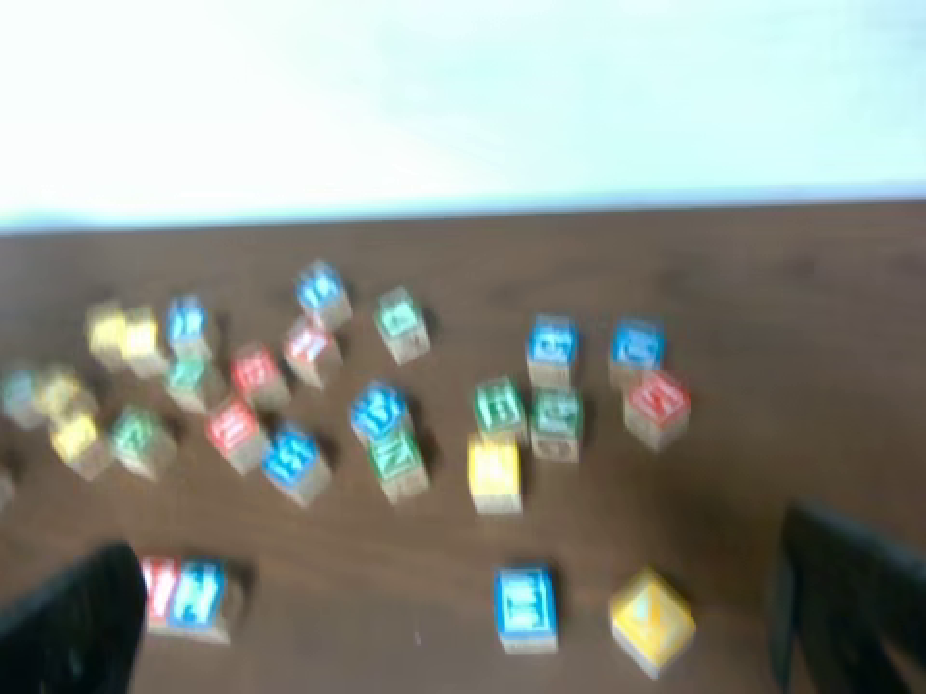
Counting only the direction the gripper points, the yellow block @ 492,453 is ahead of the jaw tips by 0.256 metres.
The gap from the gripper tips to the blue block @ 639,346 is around 0.356 metres.
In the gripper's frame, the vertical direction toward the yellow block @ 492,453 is down.
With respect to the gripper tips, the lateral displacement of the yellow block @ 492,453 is 0.033 metres right.
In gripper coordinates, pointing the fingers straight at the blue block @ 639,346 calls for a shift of 0.134 metres right and 0.105 metres down.
